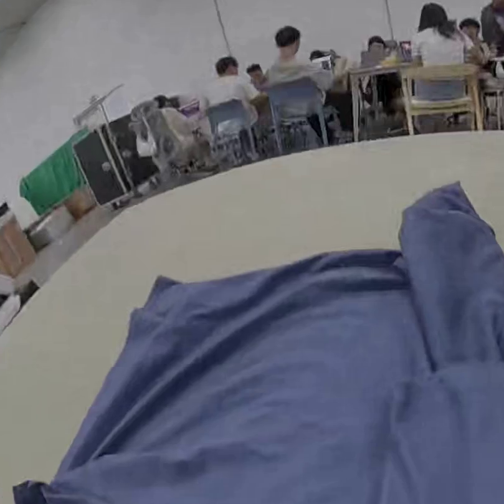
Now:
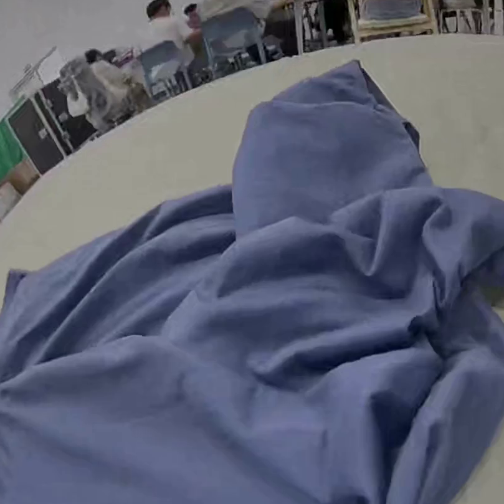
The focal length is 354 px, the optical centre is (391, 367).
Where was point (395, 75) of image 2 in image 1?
[461, 175]
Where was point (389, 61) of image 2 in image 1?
[448, 156]
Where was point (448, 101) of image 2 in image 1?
[503, 203]
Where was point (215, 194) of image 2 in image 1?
[353, 255]
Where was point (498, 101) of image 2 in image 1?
out of view
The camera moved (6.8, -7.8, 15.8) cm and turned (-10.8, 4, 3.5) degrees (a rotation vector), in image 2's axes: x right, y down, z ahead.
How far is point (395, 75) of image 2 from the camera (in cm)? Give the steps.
In image 1: (461, 175)
Lens distortion: too large to triangulate
Depth ≈ 41.4 cm
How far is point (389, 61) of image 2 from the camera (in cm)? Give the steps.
In image 1: (448, 156)
Lens distortion: too large to triangulate
Depth ≈ 47.6 cm
